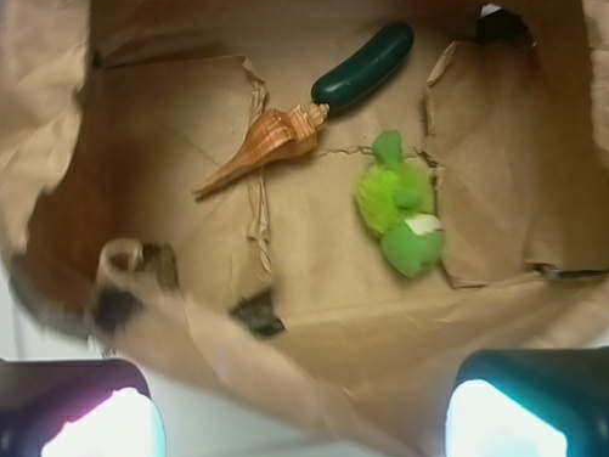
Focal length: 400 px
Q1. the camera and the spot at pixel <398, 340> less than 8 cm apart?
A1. No

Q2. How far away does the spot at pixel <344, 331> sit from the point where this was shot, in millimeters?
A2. Approximately 209 mm.

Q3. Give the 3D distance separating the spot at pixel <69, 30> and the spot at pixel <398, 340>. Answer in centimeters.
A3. It's about 18.7 cm.

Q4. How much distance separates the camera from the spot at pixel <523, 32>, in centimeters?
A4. Close to 22.5 cm.

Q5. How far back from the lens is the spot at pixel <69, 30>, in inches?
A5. It's roughly 4.9 in from the lens.

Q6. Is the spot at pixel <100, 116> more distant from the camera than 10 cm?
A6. Yes

